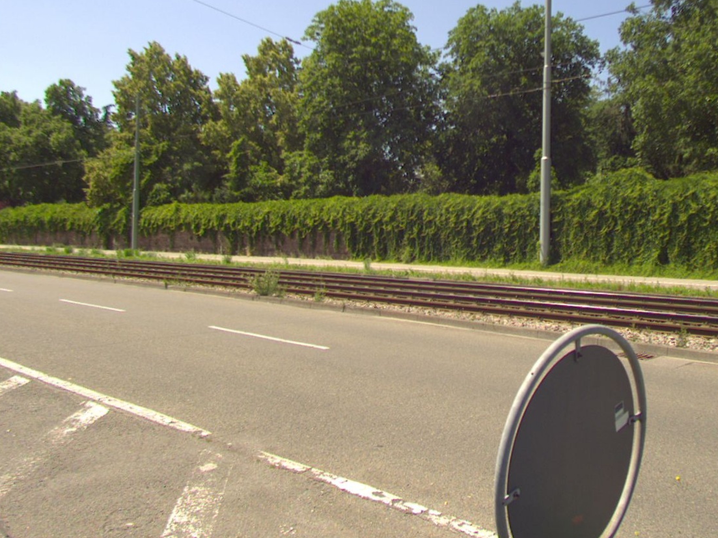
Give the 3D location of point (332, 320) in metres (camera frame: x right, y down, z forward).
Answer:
(-0.44, 0.88, 11.71)

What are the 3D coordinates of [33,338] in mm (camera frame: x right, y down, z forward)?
(-4529, 929, 9721)

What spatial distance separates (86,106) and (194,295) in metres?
68.8

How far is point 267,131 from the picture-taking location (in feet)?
167

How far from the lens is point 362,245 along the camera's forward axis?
1186 inches

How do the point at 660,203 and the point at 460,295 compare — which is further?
the point at 660,203

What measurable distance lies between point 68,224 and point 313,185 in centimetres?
2728

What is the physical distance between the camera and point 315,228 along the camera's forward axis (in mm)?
32613

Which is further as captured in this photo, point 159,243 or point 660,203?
point 159,243

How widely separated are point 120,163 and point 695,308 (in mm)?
42259

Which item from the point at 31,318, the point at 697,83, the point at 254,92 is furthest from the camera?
the point at 254,92

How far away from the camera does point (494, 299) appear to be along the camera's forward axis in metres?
15.7

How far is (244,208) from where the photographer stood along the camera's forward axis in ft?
122

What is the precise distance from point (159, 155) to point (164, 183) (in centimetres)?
204

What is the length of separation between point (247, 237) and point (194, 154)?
1536cm

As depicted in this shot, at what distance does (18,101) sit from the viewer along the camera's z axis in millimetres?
78097

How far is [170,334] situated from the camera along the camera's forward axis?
1009cm

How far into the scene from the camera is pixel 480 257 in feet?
82.6

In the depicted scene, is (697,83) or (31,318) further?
(697,83)

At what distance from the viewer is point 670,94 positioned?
2422cm

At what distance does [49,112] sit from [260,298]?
73690mm

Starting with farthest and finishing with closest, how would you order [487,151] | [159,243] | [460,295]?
1. [159,243]
2. [487,151]
3. [460,295]

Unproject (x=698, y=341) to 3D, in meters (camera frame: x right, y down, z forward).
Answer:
(4.62, 0.97, 8.50)
